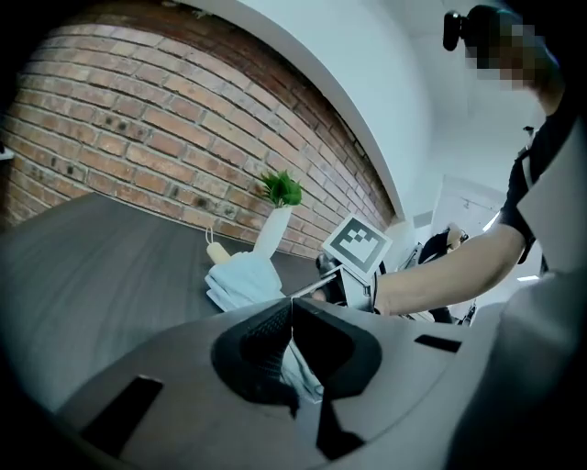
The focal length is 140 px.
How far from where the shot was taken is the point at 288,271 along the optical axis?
50.0 centimetres

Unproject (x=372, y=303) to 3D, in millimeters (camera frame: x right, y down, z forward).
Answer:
(82, 73, 122)

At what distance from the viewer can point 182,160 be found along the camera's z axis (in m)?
0.324

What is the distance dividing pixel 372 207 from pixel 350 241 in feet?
3.376

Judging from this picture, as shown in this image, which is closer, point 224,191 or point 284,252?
point 224,191

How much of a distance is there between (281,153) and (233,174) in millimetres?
197

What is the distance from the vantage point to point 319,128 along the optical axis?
515 mm

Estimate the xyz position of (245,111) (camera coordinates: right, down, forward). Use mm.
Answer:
(-158, -402, 356)

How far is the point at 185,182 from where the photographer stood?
1.165ft

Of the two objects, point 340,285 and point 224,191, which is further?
point 224,191

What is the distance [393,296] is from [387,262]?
1.413 meters

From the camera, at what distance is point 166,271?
7.93 inches

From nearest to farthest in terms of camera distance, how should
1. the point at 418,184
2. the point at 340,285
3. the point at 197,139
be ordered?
1. the point at 340,285
2. the point at 197,139
3. the point at 418,184

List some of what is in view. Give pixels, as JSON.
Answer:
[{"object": "umbrella", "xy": [240, 280]}]

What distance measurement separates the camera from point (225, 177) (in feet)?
1.368

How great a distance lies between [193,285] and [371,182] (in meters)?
1.078

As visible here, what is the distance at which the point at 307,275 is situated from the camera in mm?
544

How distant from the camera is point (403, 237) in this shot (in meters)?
1.196
